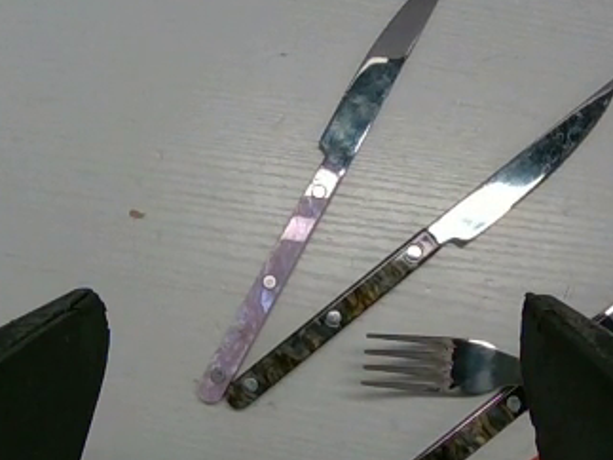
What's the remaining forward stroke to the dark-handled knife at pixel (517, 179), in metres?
0.153 m.
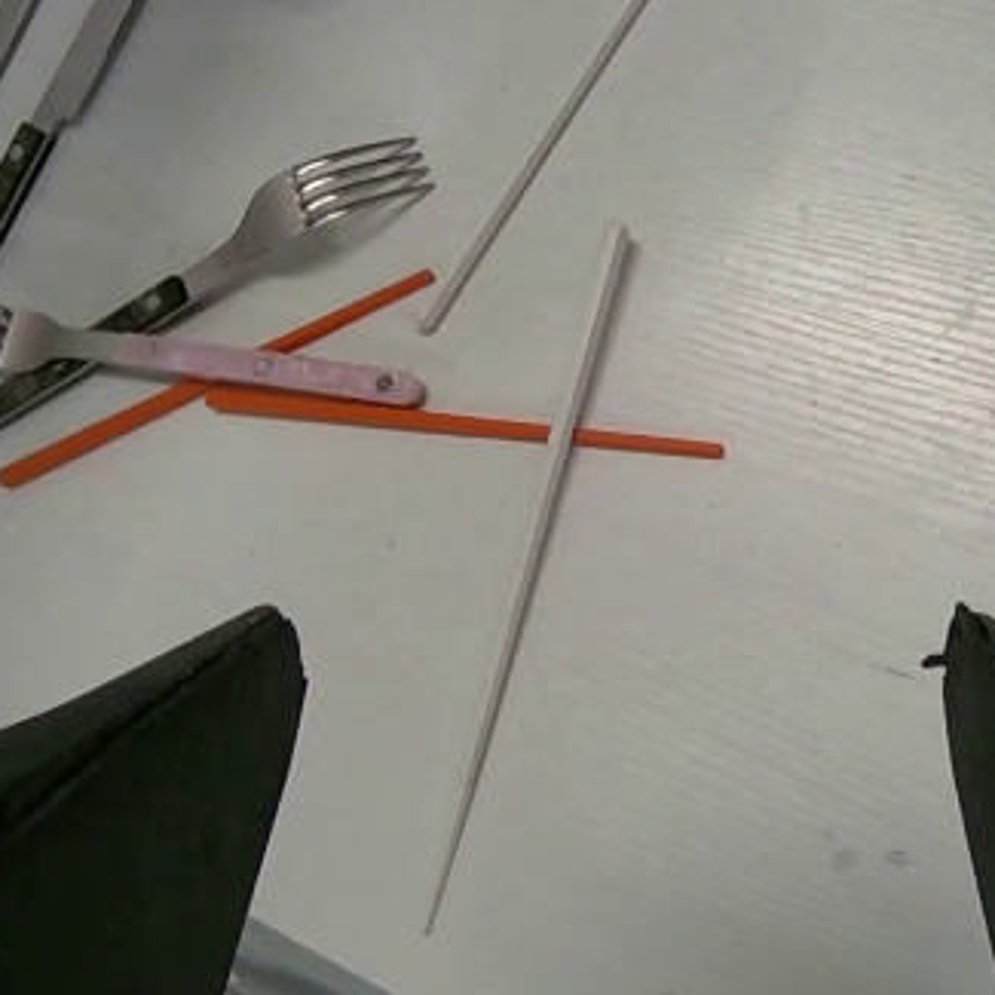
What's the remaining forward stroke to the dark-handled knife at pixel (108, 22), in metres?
0.348 m.
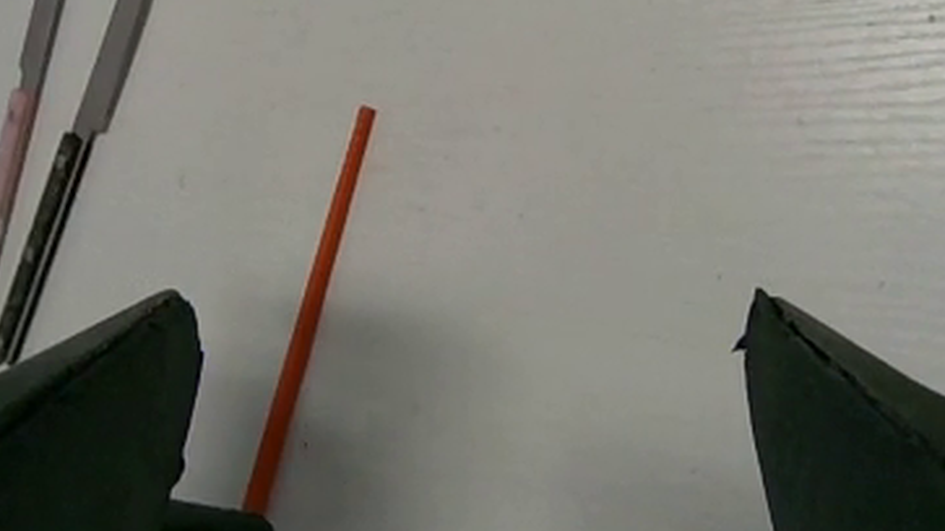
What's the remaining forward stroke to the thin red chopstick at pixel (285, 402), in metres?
0.088 m.
